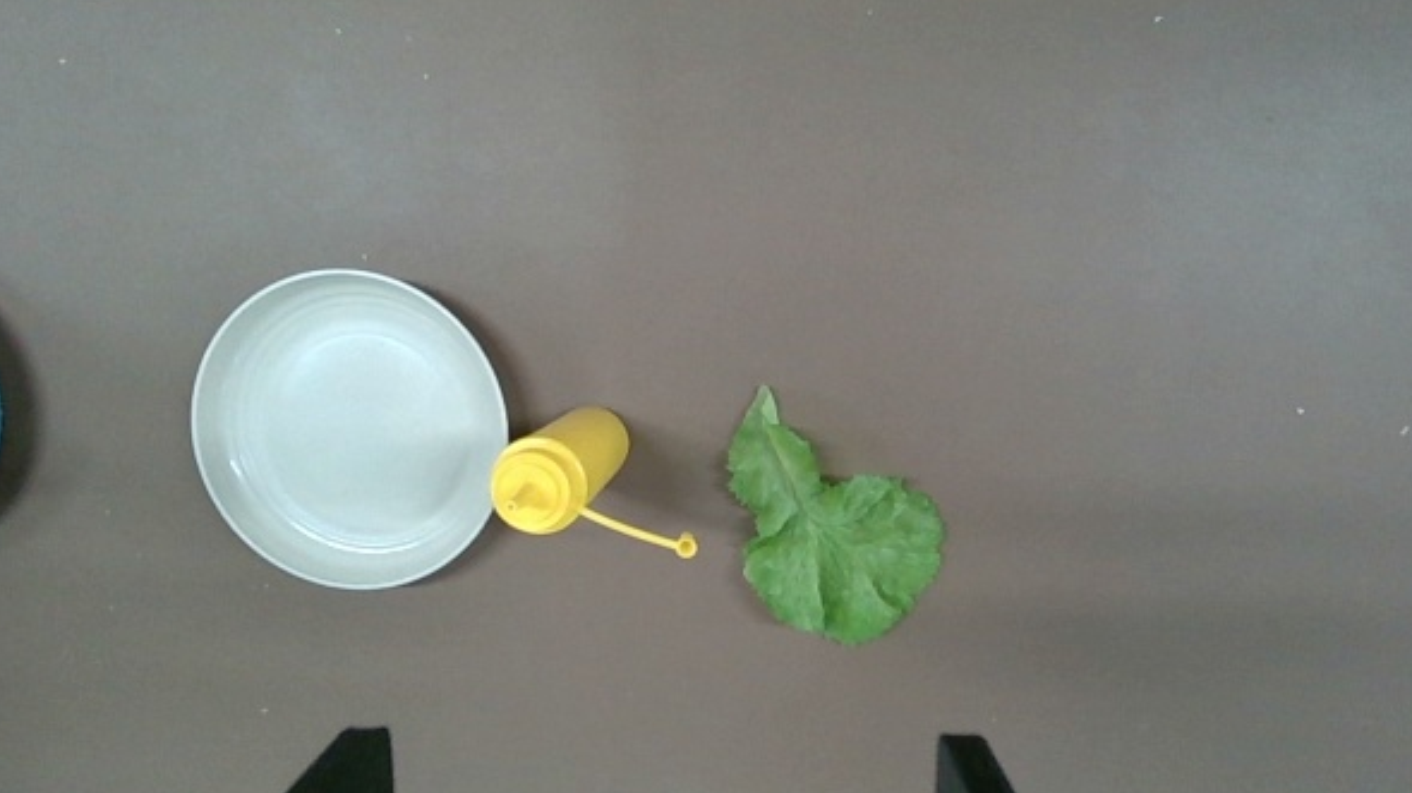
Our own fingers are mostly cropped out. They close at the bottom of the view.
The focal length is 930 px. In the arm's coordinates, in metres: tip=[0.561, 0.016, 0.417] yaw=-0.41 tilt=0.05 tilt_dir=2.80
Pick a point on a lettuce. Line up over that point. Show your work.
Lettuce: pixel (837, 537)
Where the gripper would land: (743, 435)
Gap right in the image ≈ 0.057 m
Gap up in the image ≈ -0.064 m
Image right, in the arm's axes = (cos(yaw), sin(yaw)) = (cos(-0.41), sin(-0.41)) = (0.917, -0.399)
Image up, in the arm's axes = (-sin(yaw), cos(yaw)) = (0.399, 0.917)
Move = gap right × image right + gap up × image up = 0.057 × (0.917, -0.399) + (-0.064) × (0.399, 0.917) = (0.027, -0.081) m
Target = tip + move = (0.561, 0.016) + (0.027, -0.081) = (0.588, -0.065) m
Distance to move = √(0.027² + (-0.081)²) = 0.085 m
Lined up to begin with (within 0.02 m)? 0.085 ≥ 0.02, so no
